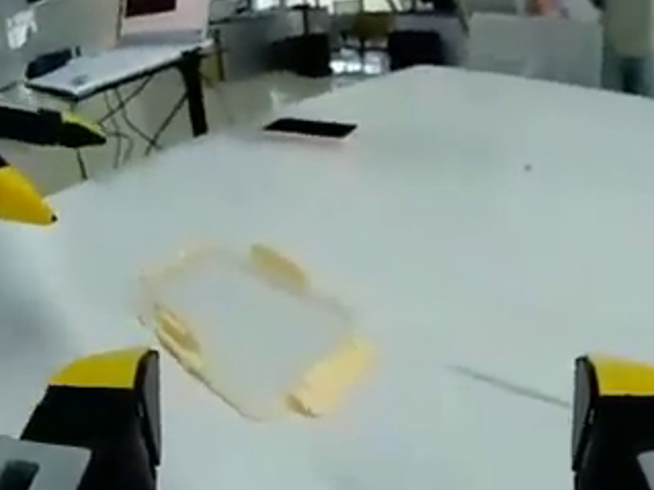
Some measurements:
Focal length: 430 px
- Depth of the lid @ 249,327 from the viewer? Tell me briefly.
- Approximately 30.4 centimeters.
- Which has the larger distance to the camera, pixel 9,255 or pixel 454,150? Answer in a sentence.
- That's pixel 454,150.
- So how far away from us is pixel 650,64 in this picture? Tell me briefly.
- Around 181.5 centimeters.
